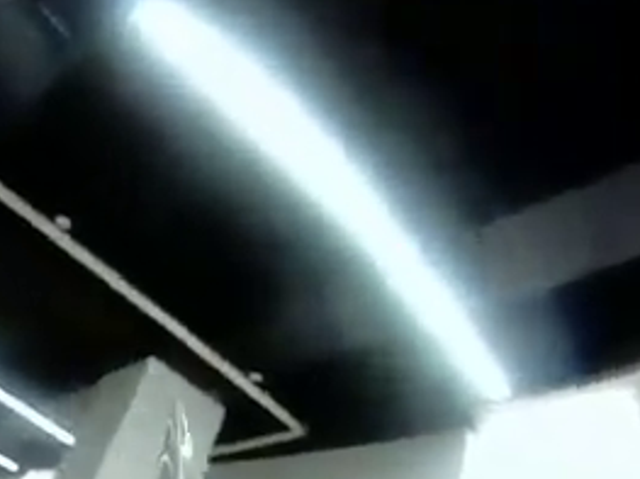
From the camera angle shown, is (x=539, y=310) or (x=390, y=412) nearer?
(x=539, y=310)

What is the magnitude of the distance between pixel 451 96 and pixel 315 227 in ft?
3.04

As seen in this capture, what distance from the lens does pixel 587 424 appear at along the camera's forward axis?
2553 millimetres

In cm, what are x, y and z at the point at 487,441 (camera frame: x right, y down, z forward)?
(108.9, 114.5, 288.8)

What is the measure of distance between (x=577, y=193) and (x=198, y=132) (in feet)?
5.80

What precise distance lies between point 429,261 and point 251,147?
0.94m

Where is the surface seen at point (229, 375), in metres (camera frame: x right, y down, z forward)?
(-0.560, 0.859, 3.143)

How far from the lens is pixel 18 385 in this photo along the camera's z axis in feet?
12.66

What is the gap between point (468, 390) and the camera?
305.5 centimetres

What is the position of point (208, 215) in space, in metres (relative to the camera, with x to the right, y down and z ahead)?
(-0.552, -0.125, 2.542)

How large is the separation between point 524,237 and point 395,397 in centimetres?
140.8

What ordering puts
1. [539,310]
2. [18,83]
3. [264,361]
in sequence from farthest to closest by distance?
[264,361] → [539,310] → [18,83]

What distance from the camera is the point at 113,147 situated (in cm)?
234.9

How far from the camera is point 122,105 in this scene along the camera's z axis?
2206mm

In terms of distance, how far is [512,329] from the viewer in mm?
2763

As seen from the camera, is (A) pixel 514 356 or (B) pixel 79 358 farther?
(B) pixel 79 358

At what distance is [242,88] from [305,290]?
1.30m

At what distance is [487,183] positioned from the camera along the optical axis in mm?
2275

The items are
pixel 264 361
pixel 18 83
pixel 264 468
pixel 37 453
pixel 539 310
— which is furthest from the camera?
pixel 37 453

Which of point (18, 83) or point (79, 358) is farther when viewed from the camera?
point (79, 358)

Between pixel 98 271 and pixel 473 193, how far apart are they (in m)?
2.03

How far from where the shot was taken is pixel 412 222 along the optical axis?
244.0cm

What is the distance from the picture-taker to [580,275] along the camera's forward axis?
2.48 metres
